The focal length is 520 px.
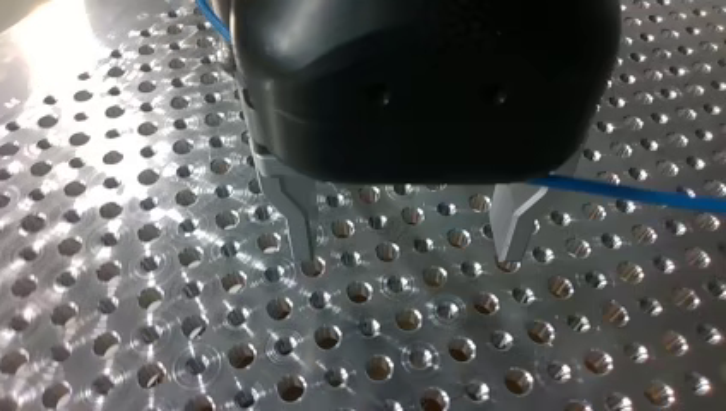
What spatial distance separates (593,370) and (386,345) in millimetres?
68

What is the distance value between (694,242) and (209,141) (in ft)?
0.658

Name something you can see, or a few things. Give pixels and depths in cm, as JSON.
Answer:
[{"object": "perforated bench", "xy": [127, 257], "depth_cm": 19.1}]

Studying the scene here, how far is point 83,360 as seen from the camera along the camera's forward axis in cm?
16.8

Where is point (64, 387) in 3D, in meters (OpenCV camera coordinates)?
(-0.095, 0.052, 0.163)

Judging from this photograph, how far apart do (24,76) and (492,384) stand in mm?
249

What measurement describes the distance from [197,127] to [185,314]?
0.296 ft

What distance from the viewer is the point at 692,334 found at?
179 mm

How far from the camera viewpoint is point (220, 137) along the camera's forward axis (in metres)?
0.227

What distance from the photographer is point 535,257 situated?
0.656ft

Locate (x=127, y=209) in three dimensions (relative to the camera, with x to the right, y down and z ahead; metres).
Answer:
(-0.094, -0.005, 0.204)

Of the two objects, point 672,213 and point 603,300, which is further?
point 672,213

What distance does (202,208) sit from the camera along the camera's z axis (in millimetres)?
205

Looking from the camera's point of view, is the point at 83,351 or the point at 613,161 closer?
the point at 83,351

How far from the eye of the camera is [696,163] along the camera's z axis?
227 mm

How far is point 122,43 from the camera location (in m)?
0.263

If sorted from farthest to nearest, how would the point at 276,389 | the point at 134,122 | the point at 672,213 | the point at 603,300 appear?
the point at 134,122 → the point at 672,213 → the point at 603,300 → the point at 276,389

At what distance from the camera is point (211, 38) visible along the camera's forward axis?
0.876ft
